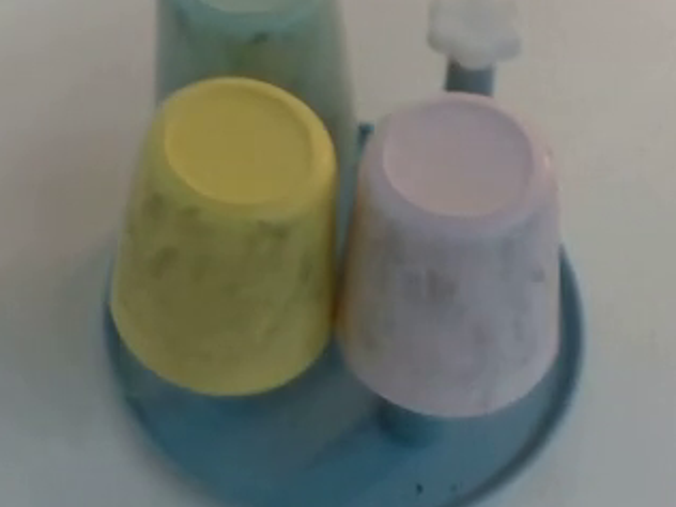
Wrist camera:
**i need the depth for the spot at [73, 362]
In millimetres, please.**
It's about 514 mm away.

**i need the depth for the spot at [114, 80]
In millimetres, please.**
It's about 608 mm away.

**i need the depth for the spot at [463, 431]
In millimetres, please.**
It's about 500 mm away.

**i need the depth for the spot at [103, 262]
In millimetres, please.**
It's about 546 mm away.

